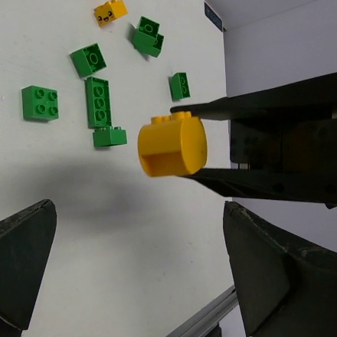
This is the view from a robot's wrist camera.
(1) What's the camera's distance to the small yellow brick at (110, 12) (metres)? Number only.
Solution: 0.400
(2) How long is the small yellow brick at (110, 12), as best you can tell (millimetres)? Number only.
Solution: 44
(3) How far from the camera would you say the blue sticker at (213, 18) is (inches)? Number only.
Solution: 29.4
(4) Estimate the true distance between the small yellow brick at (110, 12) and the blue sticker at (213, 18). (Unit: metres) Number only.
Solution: 0.444
